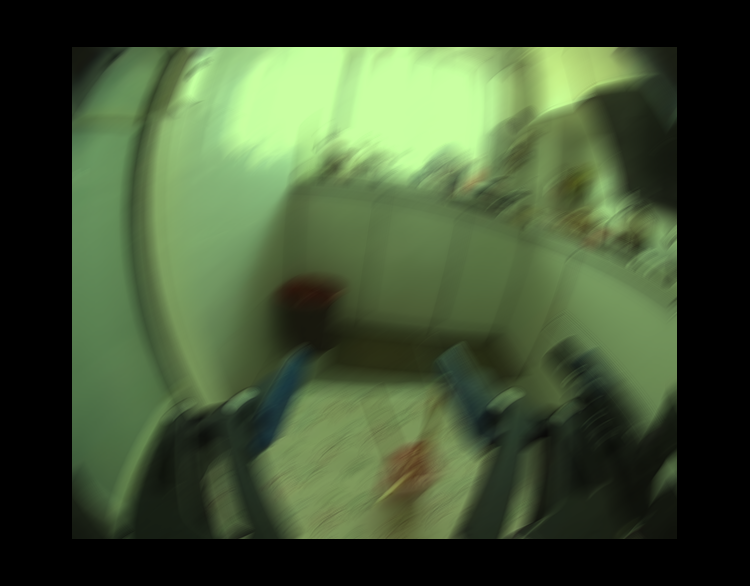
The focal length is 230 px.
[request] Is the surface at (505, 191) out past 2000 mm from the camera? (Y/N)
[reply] N.
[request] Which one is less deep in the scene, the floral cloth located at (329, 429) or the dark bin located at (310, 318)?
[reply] The floral cloth.
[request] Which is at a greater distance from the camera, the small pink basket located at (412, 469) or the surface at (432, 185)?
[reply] The surface at (432, 185).
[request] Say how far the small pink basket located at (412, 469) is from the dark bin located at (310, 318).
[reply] 731 mm.
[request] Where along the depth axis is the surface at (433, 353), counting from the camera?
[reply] 1192 mm.
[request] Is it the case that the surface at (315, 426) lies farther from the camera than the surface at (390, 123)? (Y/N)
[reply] N.
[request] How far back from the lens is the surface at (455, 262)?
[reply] 1129 mm.
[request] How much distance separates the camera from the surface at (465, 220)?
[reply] 1041 mm.
